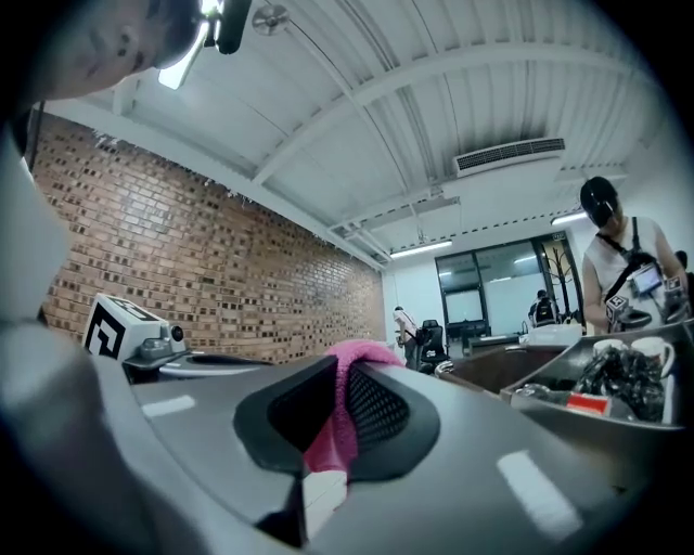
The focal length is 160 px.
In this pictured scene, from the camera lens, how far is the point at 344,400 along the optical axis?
0.087 meters

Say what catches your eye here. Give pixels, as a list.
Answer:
- pink fabric [324,428]

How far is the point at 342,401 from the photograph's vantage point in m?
0.086

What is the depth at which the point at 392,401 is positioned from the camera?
63 mm

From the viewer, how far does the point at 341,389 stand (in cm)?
8.8
